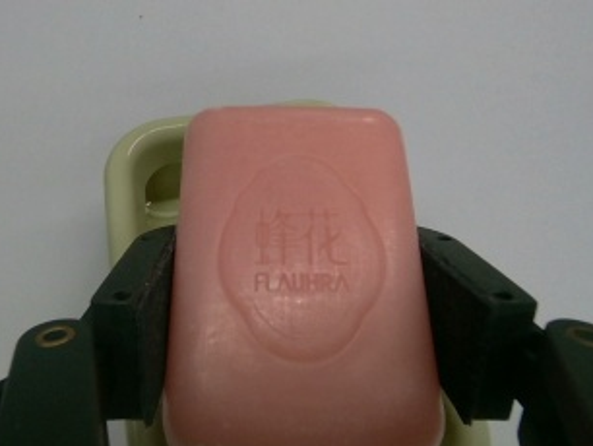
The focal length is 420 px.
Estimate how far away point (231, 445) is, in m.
0.07
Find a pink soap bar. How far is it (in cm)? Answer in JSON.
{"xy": [301, 373], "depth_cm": 7.3}
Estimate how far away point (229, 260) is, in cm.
7.9
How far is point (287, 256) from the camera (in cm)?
7.8
